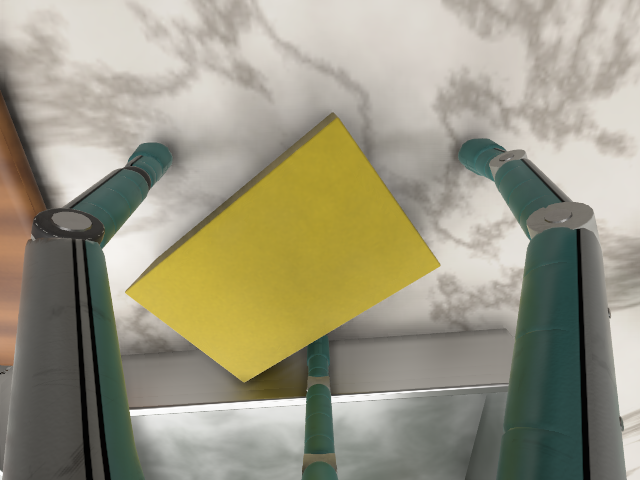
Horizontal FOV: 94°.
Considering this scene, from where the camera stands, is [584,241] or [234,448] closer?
[584,241]

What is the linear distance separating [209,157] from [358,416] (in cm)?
23.1

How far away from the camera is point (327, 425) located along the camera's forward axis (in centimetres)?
14.6

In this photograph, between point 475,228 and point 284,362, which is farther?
point 284,362

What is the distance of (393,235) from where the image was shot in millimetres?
144

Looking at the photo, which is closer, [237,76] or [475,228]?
[237,76]

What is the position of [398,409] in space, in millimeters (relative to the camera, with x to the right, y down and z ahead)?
(65, 140, 247)

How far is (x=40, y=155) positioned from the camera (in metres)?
0.159

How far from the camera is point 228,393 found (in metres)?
0.188

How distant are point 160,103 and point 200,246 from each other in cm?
7.4

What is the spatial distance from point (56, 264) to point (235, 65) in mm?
118

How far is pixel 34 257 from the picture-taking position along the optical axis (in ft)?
0.218

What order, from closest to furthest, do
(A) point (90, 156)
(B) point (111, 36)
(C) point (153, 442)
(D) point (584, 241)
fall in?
1. (D) point (584, 241)
2. (B) point (111, 36)
3. (A) point (90, 156)
4. (C) point (153, 442)

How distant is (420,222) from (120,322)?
8.45 inches

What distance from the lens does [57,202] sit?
0.171m

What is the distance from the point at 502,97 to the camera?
0.150 metres

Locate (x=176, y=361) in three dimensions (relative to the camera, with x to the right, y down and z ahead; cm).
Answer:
(-10.3, 8.7, 21.5)

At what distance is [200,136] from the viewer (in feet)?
0.511

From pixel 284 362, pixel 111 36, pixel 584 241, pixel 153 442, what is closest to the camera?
pixel 584 241

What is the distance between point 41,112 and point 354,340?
0.226m

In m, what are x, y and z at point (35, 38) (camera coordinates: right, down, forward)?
(-0.130, -0.092, 0.136)

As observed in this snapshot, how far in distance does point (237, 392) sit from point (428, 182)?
0.173 meters

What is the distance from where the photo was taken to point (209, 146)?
0.519 feet
